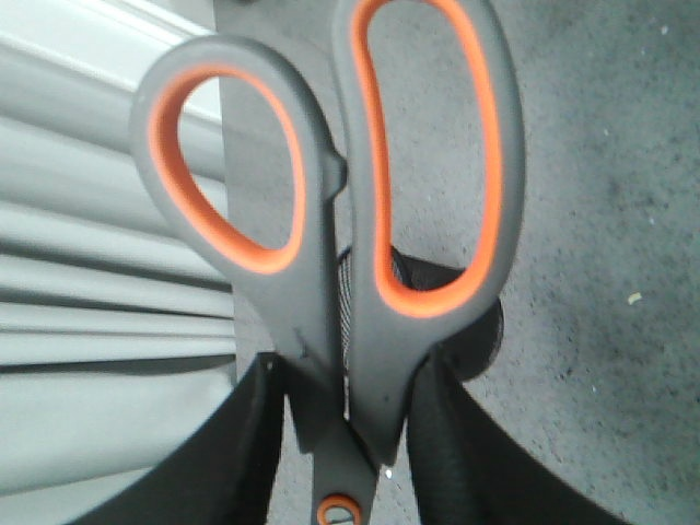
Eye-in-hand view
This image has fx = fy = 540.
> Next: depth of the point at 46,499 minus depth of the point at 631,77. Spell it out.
Twelve centimetres
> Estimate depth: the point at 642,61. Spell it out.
Thirty-four centimetres
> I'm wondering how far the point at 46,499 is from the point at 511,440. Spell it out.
Fifty-one centimetres
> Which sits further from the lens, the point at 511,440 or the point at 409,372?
The point at 409,372
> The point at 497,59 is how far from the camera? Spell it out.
Nine centimetres
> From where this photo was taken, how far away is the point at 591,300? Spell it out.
Thirty-three centimetres
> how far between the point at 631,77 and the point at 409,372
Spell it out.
Thirty-one centimetres
